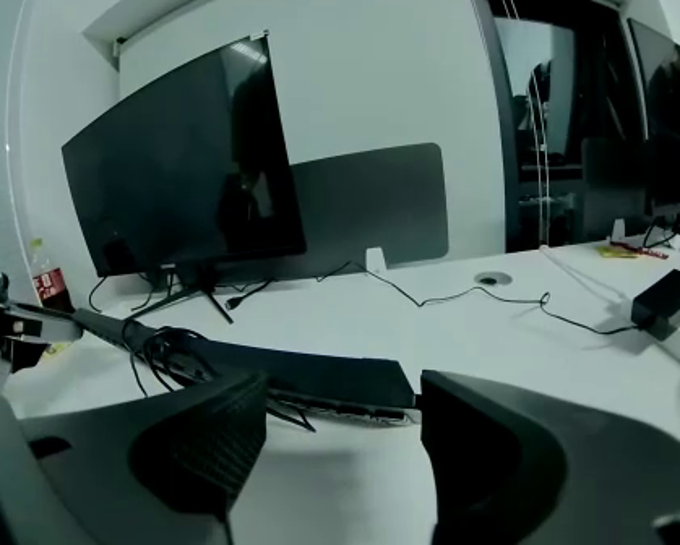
Which of these two is further from the camera: the spot at pixel (292, 420), the spot at pixel (245, 412)?
A: the spot at pixel (292, 420) B: the spot at pixel (245, 412)
A
Which of these two is further from the camera: the spot at pixel (153, 224), the spot at pixel (320, 346)?
A: the spot at pixel (320, 346) B: the spot at pixel (153, 224)
B
If you stretched a string from the spot at pixel (292, 420) straight to the spot at pixel (320, 346), how long would it be?
A: 5 inches B: 3 inches C: 8 inches
A
Guess how far the spot at pixel (489, 166) is from the lens.
A: 24 inches B: 48 inches C: 12 inches D: 94 inches
A
